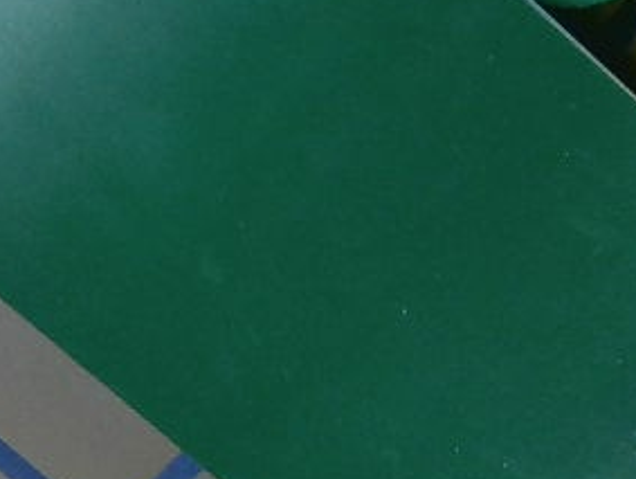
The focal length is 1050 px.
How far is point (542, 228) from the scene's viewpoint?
0.835ft

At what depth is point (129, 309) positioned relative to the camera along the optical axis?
0.278 metres

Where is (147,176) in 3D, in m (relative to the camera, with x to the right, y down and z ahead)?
(-0.043, -0.016, 0.268)

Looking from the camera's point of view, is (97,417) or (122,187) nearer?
(122,187)

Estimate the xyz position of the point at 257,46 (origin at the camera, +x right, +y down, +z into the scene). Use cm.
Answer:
(-1.5, -4.7, 25.4)

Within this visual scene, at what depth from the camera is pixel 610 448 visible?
0.268m

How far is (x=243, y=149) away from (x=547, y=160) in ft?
0.246

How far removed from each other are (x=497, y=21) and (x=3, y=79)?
4.85 inches

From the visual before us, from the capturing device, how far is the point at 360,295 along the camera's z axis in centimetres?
26.7

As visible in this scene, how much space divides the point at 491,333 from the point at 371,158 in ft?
0.178

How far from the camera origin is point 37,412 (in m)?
0.376

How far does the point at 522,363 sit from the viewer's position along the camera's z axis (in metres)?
0.265

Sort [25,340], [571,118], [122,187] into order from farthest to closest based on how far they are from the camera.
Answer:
[25,340]
[122,187]
[571,118]

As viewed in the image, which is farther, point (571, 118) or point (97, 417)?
point (97, 417)

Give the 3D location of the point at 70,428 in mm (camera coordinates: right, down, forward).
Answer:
(-85, 65, 375)

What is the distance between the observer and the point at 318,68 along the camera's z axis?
253 millimetres

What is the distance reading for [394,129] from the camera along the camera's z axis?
0.254 m

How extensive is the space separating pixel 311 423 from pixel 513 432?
0.174ft

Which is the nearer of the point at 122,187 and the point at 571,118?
the point at 571,118

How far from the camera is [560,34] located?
24.0 cm

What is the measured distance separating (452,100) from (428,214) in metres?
0.029

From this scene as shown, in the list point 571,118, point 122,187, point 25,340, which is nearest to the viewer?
point 571,118

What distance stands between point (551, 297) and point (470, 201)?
0.105 ft
